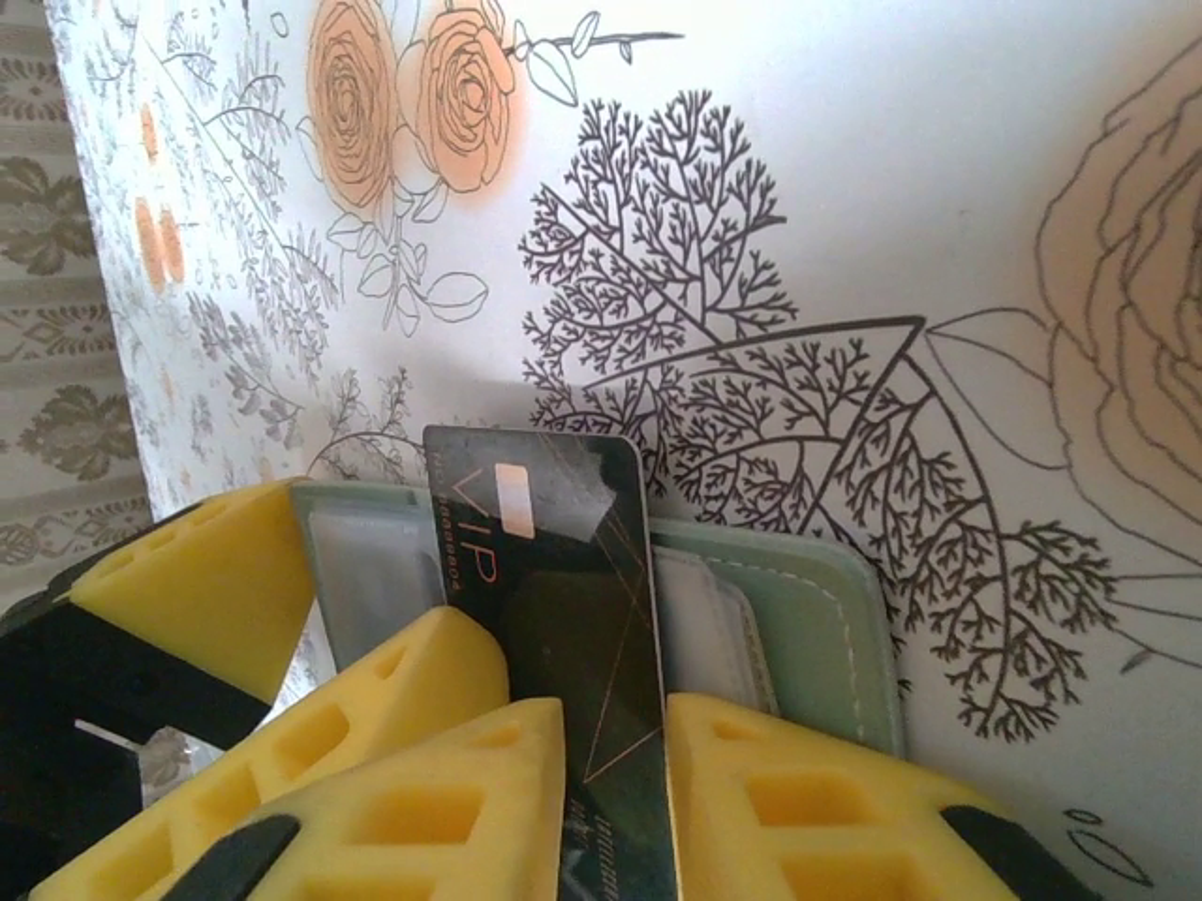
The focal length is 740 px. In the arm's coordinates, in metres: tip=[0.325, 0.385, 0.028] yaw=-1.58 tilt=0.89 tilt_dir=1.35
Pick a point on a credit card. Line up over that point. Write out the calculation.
Credit card: at (539, 511)
Spot straight below the gripper: (657, 706)
Gap right in the picture ≈ -0.020 m
Gap up in the picture ≈ 0.023 m
Picture right, in the arm's axes = (cos(yaw), sin(yaw)) = (cos(-1.58), sin(-1.58)) = (-0.009, -1.000)
Picture up, in the arm's axes = (-sin(yaw), cos(yaw)) = (1.000, -0.009)
Move = gap right × picture right + gap up × picture up = -0.020 × (-0.009, -1.000) + 0.023 × (1.000, -0.009) = (0.023, 0.020) m
Target = tip + move = (0.325, 0.385) + (0.023, 0.020) = (0.348, 0.405) m
Length of the move = √(0.023² + 0.020²) = 0.030 m
Lined up before moving (within 0.02 m)? 0.030 ≥ 0.02, so no
